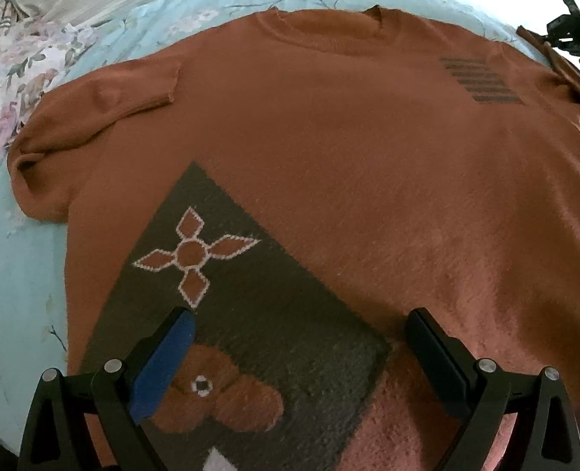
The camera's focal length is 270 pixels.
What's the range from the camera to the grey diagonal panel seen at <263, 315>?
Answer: About 12.3 centimeters
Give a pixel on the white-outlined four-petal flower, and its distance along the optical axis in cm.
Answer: <194, 253>, 13.9 centimeters
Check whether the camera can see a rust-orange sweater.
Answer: Yes
